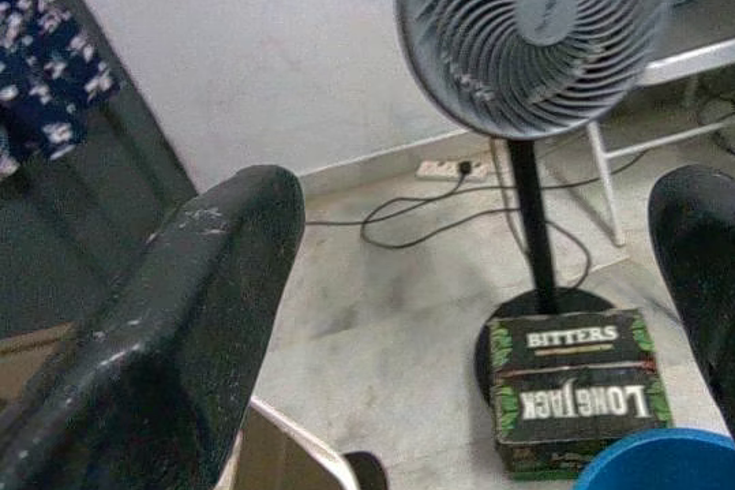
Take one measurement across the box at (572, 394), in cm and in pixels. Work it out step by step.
Real size ≈ 22.8 cm
Endpoints: (491, 401), (662, 388)
Size in pixels = √((662 − 491)² + (401 − 388)²) = 171 px
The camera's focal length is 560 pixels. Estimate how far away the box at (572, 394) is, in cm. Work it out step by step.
Depth = focal length × real size ÷ size in pixels = 560 × 22.8 ÷ 171 = 74.7 cm
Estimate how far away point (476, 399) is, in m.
0.921
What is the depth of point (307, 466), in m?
0.306
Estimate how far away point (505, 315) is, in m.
0.995
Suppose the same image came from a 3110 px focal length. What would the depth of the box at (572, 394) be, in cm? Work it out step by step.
Depth = focal length × real size ÷ size in pixels = 3110 × 22.8 ÷ 171 = 414.7 cm
